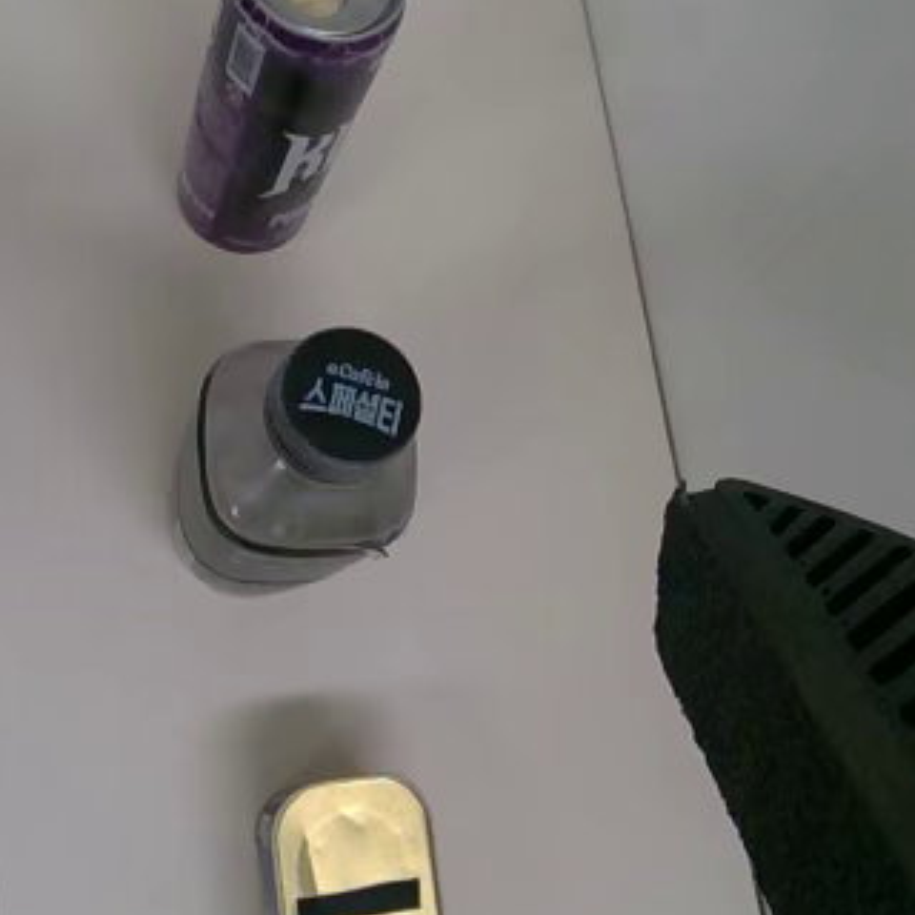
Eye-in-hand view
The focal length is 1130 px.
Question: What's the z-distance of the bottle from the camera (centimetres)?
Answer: around 29.5 cm

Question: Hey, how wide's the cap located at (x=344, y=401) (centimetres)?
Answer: around 4.2 cm

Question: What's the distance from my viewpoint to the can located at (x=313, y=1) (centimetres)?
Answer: around 34.6 cm

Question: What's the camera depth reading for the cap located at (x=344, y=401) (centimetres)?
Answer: around 29.6 cm

